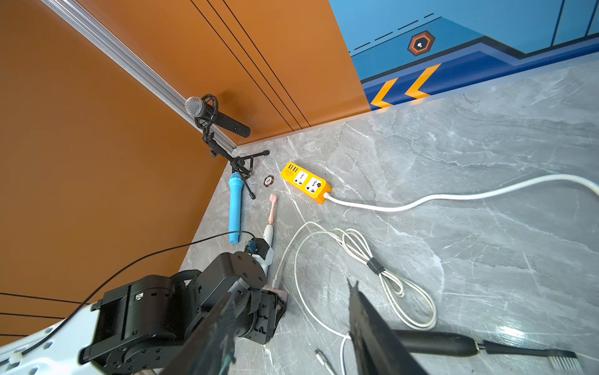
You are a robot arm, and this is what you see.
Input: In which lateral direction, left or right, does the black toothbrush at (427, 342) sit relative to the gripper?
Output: Right.
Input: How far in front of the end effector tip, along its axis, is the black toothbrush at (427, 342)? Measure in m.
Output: 0.101 m.
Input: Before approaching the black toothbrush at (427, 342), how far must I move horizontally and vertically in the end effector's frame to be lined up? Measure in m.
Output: Right: 0.178 m, then down: 0.215 m.
